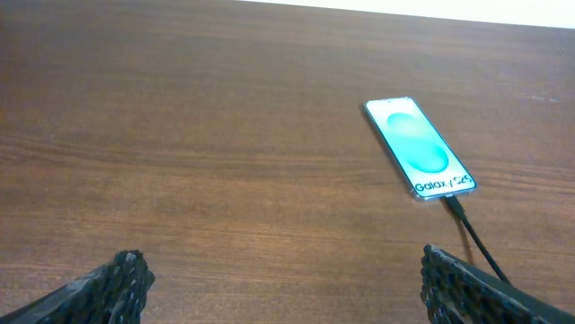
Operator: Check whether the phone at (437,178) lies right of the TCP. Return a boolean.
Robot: True
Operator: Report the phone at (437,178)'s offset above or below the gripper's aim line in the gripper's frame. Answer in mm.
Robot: Down: 75mm
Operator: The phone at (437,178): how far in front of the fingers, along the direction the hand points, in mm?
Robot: 193mm
